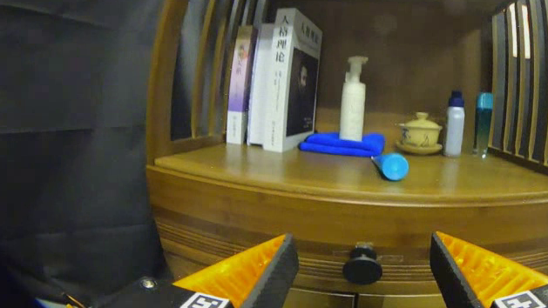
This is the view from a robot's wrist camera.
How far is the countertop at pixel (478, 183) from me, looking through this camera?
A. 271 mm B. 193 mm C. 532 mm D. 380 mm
A.
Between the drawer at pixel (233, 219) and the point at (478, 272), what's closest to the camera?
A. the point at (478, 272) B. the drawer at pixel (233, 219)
A.
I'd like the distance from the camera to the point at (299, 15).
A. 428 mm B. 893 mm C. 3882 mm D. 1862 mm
A.
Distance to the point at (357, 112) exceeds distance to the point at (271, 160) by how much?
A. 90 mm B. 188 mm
A.
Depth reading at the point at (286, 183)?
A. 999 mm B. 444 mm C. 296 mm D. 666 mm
C.
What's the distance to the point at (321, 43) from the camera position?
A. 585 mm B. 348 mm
A.
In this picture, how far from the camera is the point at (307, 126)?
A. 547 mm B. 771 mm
A.
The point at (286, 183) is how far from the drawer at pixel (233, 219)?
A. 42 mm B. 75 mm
B.
